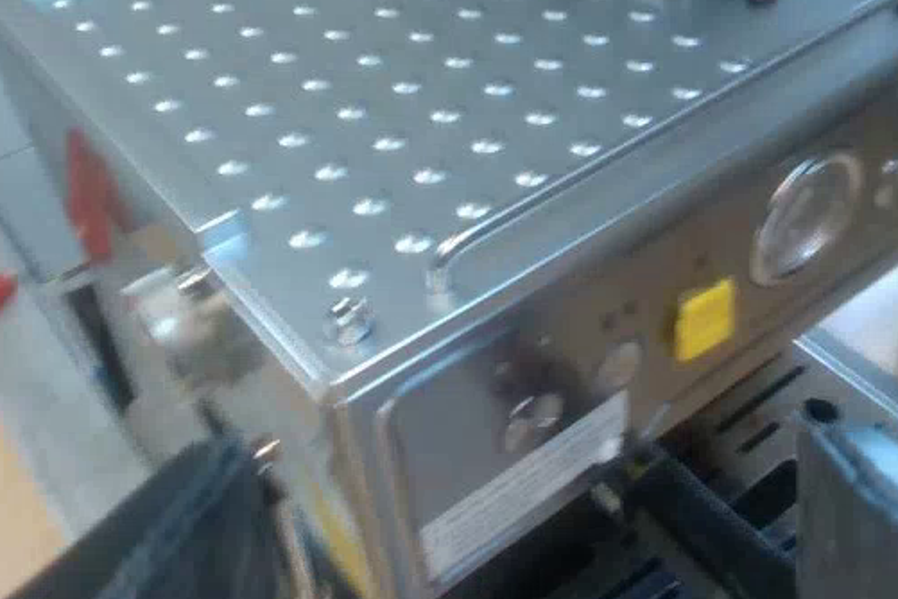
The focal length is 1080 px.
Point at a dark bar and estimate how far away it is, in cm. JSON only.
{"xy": [705, 528], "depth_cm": 48.6}
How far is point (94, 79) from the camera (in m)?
0.31
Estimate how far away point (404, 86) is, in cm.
29.7
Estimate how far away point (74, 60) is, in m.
0.31
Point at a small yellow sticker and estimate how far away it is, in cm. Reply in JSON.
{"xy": [705, 320], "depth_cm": 30.5}
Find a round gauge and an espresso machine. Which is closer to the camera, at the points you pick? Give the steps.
Round gauge: at (809, 216), depth ≈ 31.6 cm
Espresso machine: at (445, 160), depth ≈ 27.3 cm
Comparison: 27.3 < 31.6
Closer to the camera: espresso machine
